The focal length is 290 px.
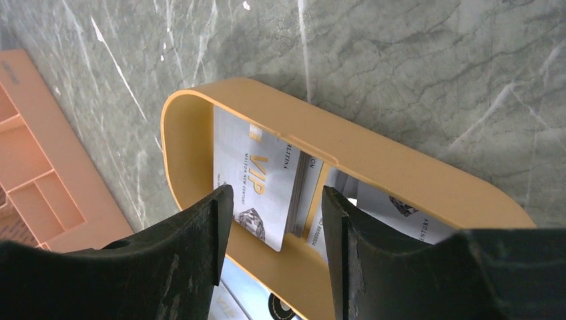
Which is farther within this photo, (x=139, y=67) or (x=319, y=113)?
(x=139, y=67)

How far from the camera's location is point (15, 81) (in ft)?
1.202

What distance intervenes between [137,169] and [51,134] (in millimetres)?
162

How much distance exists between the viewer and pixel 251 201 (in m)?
0.175

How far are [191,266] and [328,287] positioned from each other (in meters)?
0.110

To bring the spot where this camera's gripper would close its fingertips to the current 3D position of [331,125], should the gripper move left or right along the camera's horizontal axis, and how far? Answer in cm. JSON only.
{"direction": "right", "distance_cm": 2.5}

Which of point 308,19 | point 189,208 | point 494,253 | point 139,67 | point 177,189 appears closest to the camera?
point 494,253

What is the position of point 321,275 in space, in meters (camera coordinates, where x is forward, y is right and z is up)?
(0.176, 0.020, -0.071)

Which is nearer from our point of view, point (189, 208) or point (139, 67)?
point (189, 208)

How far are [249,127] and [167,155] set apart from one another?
0.194 feet

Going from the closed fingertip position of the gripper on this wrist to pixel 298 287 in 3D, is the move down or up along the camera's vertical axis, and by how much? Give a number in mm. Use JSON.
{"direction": "down", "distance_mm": 56}

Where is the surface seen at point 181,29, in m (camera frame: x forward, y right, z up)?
(0.187, -0.070, 0.084)

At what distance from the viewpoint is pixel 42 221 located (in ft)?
1.294

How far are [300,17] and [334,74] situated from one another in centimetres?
3.1

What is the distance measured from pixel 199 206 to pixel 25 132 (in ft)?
1.475

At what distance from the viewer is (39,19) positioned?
317 mm

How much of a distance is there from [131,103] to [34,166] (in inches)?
10.12

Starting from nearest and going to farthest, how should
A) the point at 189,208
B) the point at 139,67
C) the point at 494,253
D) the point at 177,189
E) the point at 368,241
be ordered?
the point at 494,253 → the point at 368,241 → the point at 189,208 → the point at 177,189 → the point at 139,67

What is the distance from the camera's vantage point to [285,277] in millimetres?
171

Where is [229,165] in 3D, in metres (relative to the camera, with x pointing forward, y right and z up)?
(0.175, -0.035, -0.004)

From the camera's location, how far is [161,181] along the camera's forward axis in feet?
0.964

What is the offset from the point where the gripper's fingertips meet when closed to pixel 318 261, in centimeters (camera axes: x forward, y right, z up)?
(3.4, 2.5, -4.7)

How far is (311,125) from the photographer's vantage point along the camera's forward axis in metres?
0.125

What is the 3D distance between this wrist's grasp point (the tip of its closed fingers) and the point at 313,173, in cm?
2.6

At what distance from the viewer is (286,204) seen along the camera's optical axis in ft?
0.517

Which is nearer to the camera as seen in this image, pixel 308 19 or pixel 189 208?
pixel 189 208

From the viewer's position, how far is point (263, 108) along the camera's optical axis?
0.131m
